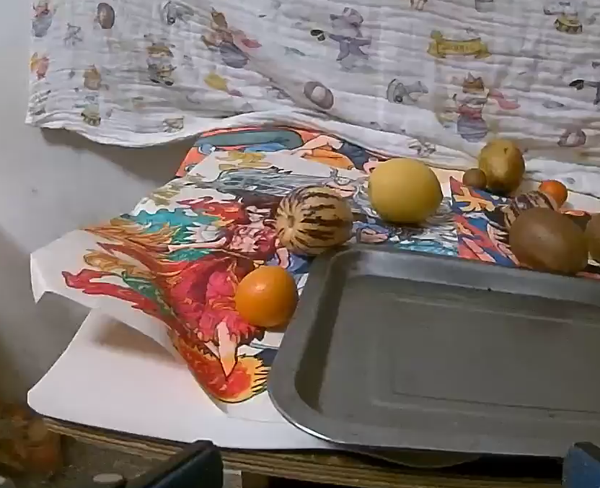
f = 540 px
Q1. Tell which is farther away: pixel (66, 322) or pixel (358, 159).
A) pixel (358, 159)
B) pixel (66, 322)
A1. B

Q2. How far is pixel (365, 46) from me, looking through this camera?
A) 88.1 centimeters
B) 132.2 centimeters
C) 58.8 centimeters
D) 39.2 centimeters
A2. C

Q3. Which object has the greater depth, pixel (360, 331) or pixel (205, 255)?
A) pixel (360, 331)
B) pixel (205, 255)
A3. B

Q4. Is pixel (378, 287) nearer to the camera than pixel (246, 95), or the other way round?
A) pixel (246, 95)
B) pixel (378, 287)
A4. B

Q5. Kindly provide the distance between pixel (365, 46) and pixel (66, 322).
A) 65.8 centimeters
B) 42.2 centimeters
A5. A

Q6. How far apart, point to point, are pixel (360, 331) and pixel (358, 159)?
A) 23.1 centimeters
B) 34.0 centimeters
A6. B

